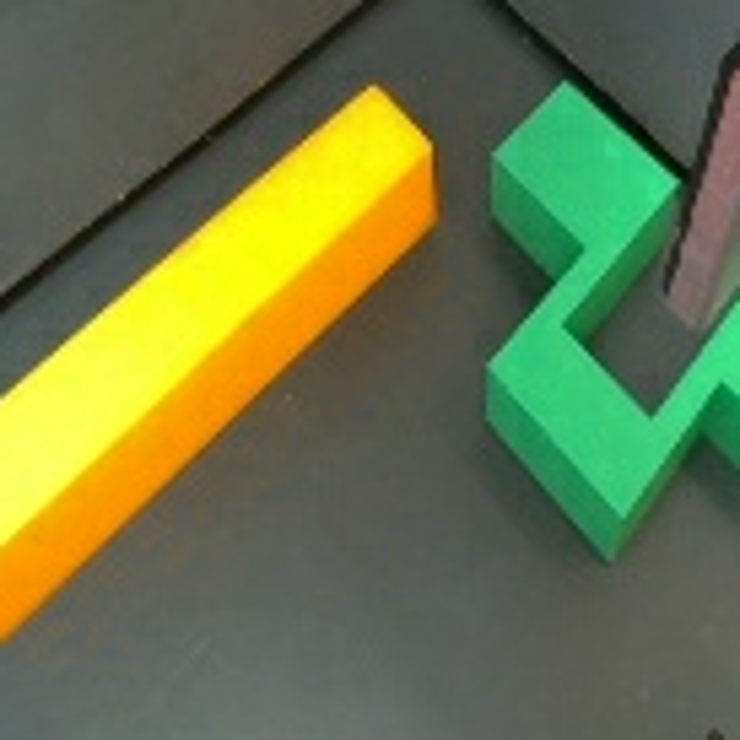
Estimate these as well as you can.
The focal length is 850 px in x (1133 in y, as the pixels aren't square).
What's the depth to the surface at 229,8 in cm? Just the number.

37.8

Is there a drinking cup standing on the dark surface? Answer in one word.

No

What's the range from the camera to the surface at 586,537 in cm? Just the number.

30.0

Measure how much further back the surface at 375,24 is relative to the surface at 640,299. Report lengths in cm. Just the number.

7.6

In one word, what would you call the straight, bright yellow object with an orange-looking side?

Bar

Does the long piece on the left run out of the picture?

Yes, at the left edge

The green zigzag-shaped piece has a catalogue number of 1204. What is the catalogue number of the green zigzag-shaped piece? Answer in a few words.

1204

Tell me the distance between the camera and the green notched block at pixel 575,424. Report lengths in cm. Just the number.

28.4

